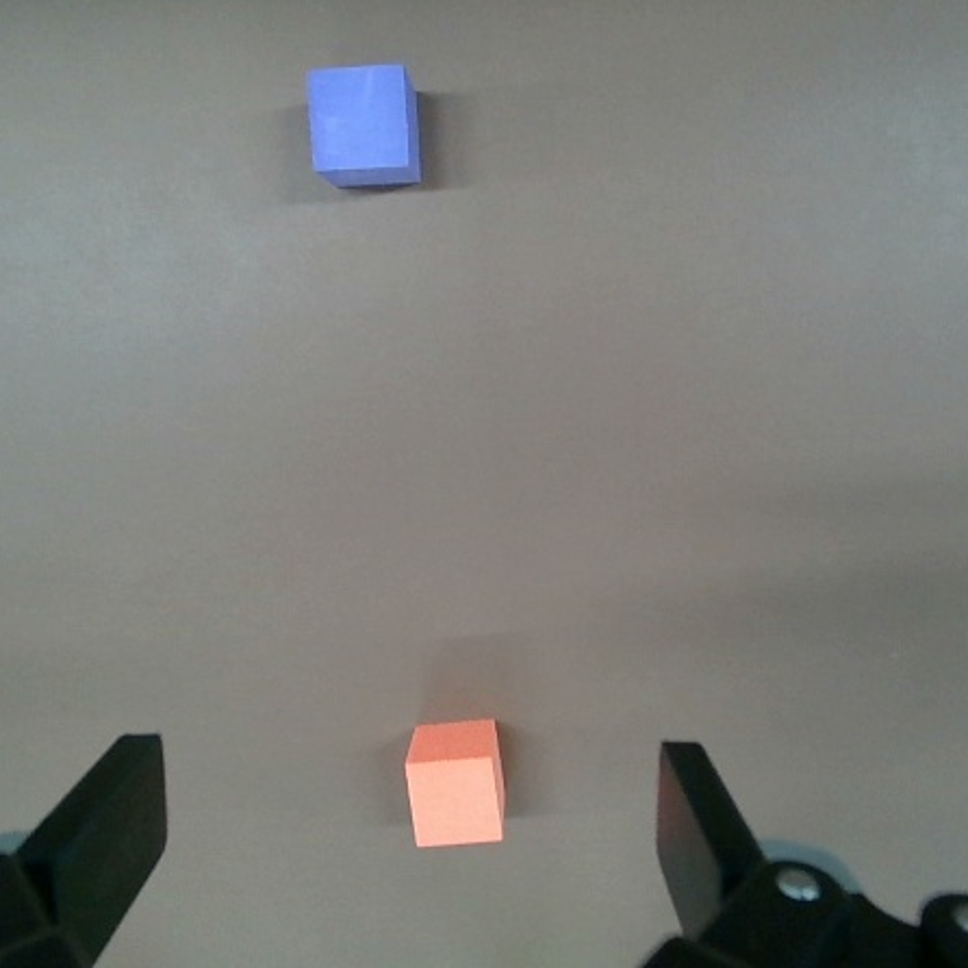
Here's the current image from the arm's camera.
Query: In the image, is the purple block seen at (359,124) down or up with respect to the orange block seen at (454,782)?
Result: Up
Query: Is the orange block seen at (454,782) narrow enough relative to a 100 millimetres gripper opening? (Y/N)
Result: Y
